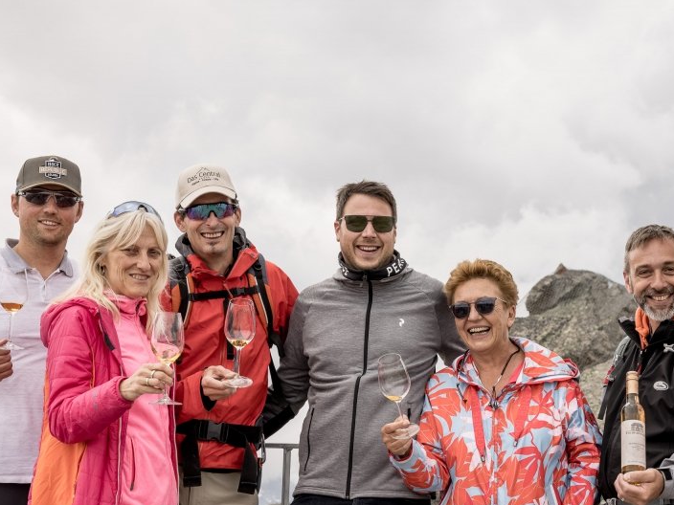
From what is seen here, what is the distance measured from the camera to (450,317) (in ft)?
14.5

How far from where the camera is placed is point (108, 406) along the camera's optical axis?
3344 millimetres

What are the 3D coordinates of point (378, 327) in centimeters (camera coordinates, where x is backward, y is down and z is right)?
(-426, 36, 20)

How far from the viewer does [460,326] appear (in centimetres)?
402

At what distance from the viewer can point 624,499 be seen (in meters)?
3.48

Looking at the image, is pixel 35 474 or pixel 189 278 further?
pixel 189 278

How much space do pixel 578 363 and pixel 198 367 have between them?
45.6 feet

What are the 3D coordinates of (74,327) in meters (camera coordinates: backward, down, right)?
(-3.55, 0.29, -1.01)

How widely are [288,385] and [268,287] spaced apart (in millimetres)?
514

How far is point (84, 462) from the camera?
136 inches

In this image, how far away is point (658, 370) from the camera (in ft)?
12.1

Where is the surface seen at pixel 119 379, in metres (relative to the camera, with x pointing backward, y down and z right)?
(-3.38, 0.47, -0.80)

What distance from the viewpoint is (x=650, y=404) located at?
365 cm

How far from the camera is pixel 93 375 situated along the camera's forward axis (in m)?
3.56

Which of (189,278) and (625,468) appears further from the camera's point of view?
(189,278)

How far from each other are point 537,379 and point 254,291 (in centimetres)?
152

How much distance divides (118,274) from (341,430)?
3.98 ft

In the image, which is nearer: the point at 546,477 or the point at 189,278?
the point at 546,477

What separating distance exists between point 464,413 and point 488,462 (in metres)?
0.25

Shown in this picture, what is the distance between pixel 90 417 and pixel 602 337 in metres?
15.9

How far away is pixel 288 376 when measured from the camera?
4553 mm
